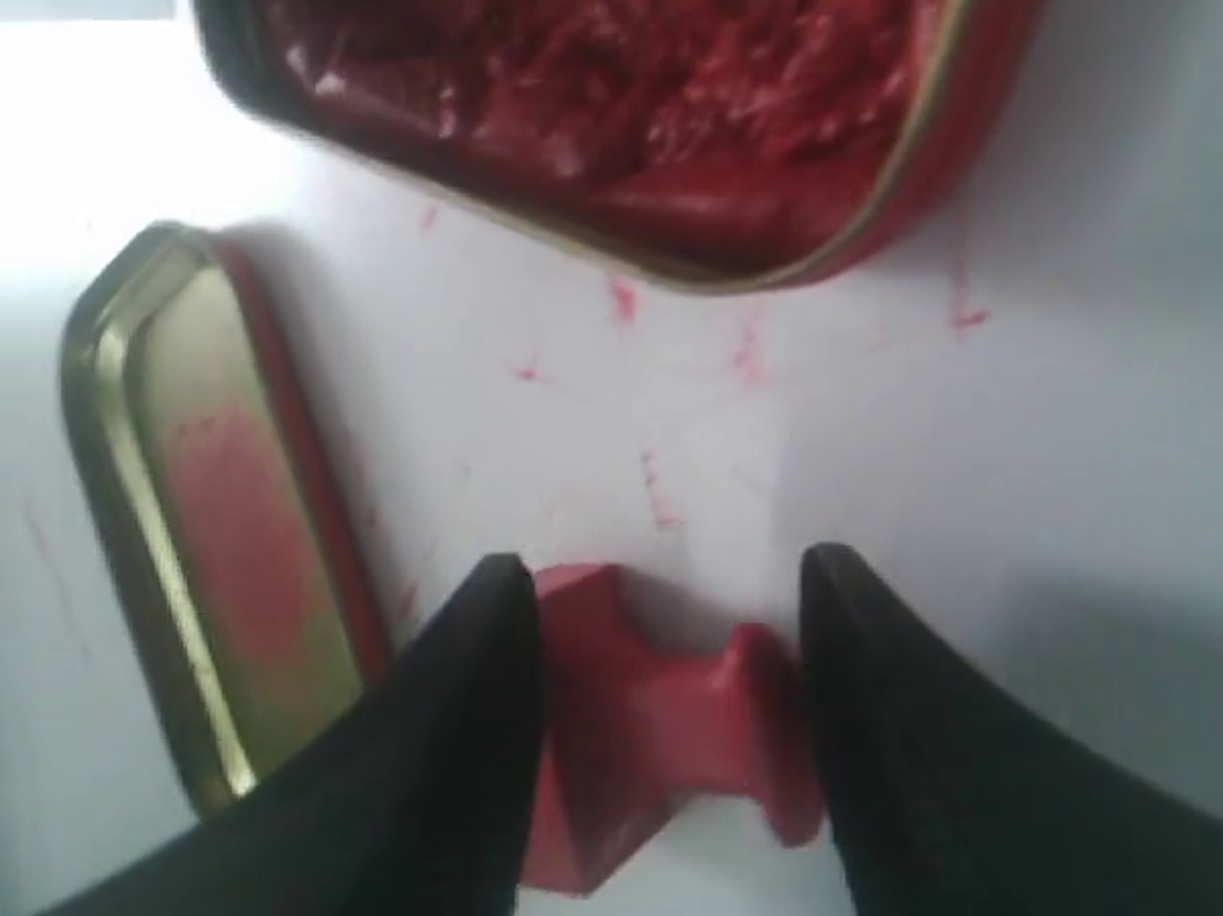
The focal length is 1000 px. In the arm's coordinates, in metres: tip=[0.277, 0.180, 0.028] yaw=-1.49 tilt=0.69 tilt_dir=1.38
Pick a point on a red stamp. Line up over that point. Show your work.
Red stamp: at (658, 733)
Going straight down, the gripper lands at: (675, 653)
Gap right in the picture ~ 0.000 m
Gap up in the picture ~ -0.009 m
Picture right, in the arm's axes = (cos(yaw), sin(yaw)) = (cos(-1.49), sin(-1.49)) = (0.081, -0.997)
Picture up, in the arm's axes = (-sin(yaw), cos(yaw)) = (0.997, 0.081)
Move = gap right * picture right + gap up * picture up = 0.000 * (0.081, -0.997) + (-0.009) * (0.997, 0.081) = (-0.009, -0.001) m
Target = tip + move = (0.277, 0.180) + (-0.009, -0.001) = (0.268, 0.179) m
Distance to move = sqrt((-0.009)**2 + (-0.001)**2) = 0.009 m
Lined up before moving (within 0.02 m)? 0.009 < 0.02, so yes
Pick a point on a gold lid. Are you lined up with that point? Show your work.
Gold lid: at (180, 530)
Going straight down, the gripper lands at: (675, 653)
Gap right in the picture ~ -0.155 m
Gap up in the picture ~ -0.025 m, after correcting for the viewing angle (in raw pixels, the point is above the landing spot)
Picture right, in the arm's axes = (cos(yaw), sin(yaw)) = (cos(-1.49), sin(-1.49)) = (0.081, -0.997)
Picture up, in the arm's axes = (-sin(yaw), cos(yaw)) = (0.997, 0.081)
Move = gap right * picture right + gap up * picture up = -0.155 * (0.081, -0.997) + (-0.025) * (0.997, 0.081) = (-0.037, 0.153) m
Target = tip + move = (0.277, 0.180) + (-0.037, 0.153) = (0.240, 0.333) m
Distance to move = sqrt((-0.037)**2 + 0.153**2) = 0.157 m
Lined up (within 0.02 m)? 0.157 >= 0.02, so no
